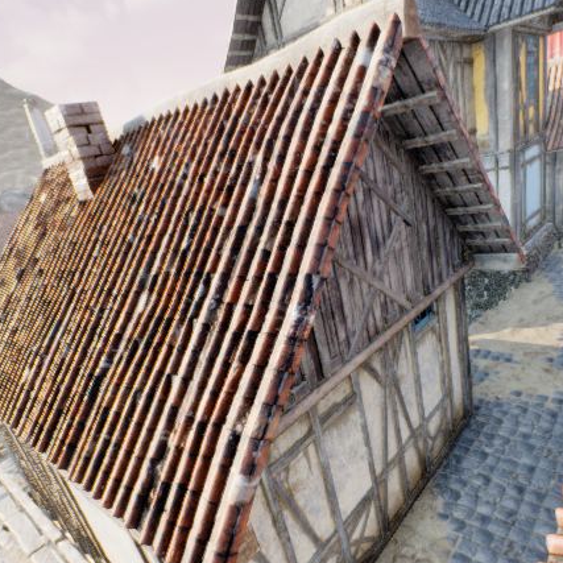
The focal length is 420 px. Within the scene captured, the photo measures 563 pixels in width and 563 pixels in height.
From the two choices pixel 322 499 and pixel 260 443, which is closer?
pixel 260 443

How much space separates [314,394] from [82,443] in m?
2.14

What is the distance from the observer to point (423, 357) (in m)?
6.03

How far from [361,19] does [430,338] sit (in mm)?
4178

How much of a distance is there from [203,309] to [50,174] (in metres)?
6.45

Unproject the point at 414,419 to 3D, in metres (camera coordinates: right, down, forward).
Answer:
(1.96, 2.04, 5.90)

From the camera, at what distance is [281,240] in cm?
314

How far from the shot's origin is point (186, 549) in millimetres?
2484

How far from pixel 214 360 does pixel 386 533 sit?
415 cm

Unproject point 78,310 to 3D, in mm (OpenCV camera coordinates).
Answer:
(-2351, 365, 5006)

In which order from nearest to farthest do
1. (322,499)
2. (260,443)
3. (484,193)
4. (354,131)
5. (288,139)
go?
(260,443) → (354,131) → (288,139) → (322,499) → (484,193)

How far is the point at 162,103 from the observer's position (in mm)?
5723

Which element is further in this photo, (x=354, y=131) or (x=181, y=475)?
(x=354, y=131)

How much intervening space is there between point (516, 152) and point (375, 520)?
11638 mm

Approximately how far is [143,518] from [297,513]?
1817 millimetres

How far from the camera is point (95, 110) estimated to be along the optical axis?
247 inches

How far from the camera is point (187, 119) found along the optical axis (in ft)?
17.1

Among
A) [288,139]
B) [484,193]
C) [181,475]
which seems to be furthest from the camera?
[484,193]

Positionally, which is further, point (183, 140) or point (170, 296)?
point (183, 140)

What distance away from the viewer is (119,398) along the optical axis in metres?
3.61

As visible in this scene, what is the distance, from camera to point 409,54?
3.79 m

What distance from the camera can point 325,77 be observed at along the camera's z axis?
3733mm

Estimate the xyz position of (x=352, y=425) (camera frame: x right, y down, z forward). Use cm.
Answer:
(84, 170, 476)
